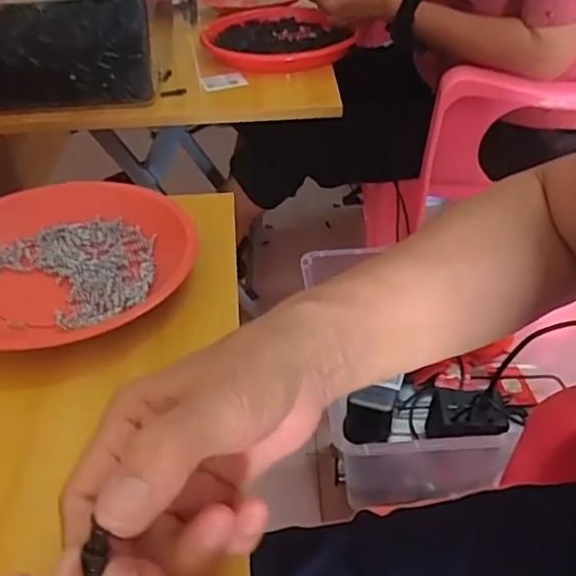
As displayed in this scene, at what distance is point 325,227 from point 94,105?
2.298 ft

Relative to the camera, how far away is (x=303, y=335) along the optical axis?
274mm

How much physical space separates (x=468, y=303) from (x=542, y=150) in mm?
687

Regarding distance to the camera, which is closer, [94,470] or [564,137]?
[94,470]

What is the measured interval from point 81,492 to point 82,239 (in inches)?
11.13

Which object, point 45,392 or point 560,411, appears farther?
point 560,411

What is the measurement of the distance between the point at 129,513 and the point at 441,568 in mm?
269

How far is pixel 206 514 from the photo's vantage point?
242mm

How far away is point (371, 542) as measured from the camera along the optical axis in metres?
0.413

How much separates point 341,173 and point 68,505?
0.885 meters

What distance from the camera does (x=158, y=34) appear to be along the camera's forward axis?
902 millimetres

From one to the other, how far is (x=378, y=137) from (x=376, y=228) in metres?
0.153

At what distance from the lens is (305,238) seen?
4.442 ft

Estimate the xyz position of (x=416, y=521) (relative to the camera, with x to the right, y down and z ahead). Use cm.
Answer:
(8.8, 16.2, 43.4)

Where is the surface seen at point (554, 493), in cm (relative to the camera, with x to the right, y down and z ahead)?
(18.0, 13.9, 43.0)

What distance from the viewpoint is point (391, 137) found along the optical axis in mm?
1018

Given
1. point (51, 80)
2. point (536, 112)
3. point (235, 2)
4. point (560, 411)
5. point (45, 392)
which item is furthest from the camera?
point (235, 2)

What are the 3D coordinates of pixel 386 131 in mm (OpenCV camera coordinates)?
(159, -255, 1005)

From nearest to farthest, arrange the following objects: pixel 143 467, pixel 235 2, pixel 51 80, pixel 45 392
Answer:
pixel 143 467
pixel 45 392
pixel 51 80
pixel 235 2

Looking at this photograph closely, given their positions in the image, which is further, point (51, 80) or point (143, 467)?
point (51, 80)

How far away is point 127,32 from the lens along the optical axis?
748 mm

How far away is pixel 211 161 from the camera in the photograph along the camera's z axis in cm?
127.5

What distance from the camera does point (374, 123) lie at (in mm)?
984
